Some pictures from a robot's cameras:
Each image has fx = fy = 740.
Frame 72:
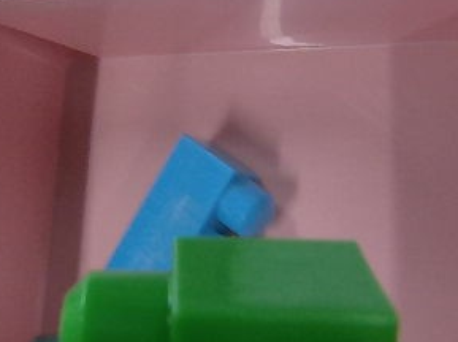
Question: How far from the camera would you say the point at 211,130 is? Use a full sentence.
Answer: Along the camera's viewing axis, the point at 211,130 is 41.7 centimetres out.

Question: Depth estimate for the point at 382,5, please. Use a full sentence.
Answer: The z-distance from the camera to the point at 382,5 is 33.0 centimetres.

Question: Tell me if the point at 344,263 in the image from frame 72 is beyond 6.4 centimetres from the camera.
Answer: Yes.

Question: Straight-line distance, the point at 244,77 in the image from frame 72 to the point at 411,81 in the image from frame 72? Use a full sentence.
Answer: The straight-line distance between the point at 244,77 in the image from frame 72 and the point at 411,81 in the image from frame 72 is 9.0 centimetres.

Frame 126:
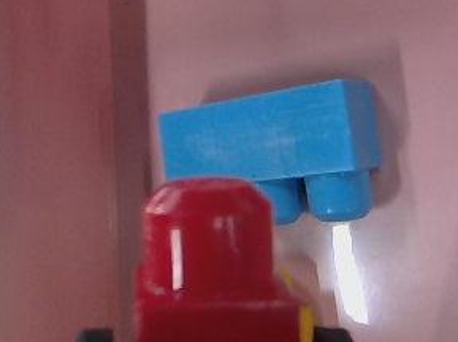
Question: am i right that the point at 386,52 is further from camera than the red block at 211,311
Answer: Yes.

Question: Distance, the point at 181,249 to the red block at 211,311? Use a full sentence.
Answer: Measured in 3D, the distance from the point at 181,249 to the red block at 211,311 is 1.3 centimetres.

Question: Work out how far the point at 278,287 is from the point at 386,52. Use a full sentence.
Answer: The direct distance between the point at 278,287 and the point at 386,52 works out to 20.5 centimetres.

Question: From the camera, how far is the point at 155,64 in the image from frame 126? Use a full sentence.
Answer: From the lens, the point at 155,64 in the image from frame 126 is about 38.8 centimetres away.

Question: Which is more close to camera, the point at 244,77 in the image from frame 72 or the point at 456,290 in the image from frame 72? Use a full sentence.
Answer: Between the point at 244,77 in the image from frame 72 and the point at 456,290 in the image from frame 72, the one closer to the camera is the point at 456,290 in the image from frame 72.

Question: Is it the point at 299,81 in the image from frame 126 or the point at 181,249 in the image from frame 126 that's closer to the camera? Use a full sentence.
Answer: Comparing the point at 299,81 in the image from frame 126 with the point at 181,249 in the image from frame 126, the nearer to the camera is the point at 181,249 in the image from frame 126.

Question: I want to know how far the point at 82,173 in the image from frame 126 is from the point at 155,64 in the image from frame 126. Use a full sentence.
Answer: The straight-line distance between the point at 82,173 in the image from frame 126 and the point at 155,64 in the image from frame 126 is 7.0 centimetres.

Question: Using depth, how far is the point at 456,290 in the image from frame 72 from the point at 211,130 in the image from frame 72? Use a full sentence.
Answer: Taking depth into account, the point at 456,290 in the image from frame 72 and the point at 211,130 in the image from frame 72 are 15.0 centimetres apart.

